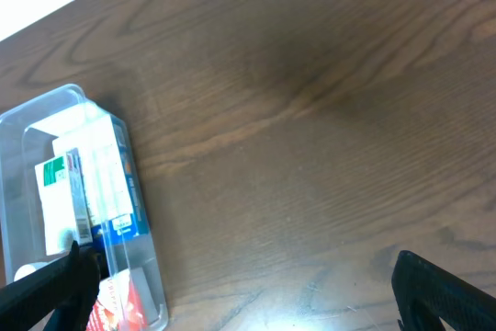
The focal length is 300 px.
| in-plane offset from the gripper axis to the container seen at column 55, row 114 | left 24.9 cm, down 2.9 cm |
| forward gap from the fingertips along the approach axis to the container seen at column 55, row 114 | 30.3 cm |
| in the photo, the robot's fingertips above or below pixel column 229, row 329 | above |
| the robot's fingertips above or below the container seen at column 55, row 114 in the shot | below |
